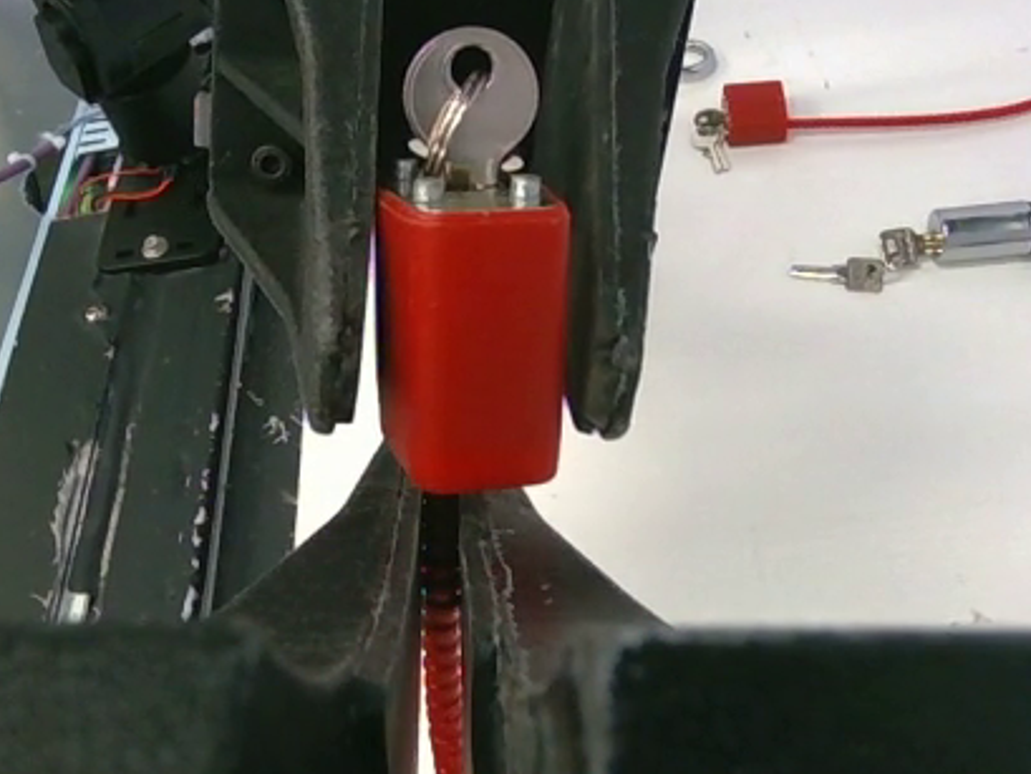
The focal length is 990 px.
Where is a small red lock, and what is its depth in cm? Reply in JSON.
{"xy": [472, 273], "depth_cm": 9.7}
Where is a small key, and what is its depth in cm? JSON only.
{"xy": [858, 273], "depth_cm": 45.7}
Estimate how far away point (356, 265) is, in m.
0.106
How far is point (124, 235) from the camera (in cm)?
55.1
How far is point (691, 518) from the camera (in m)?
0.404
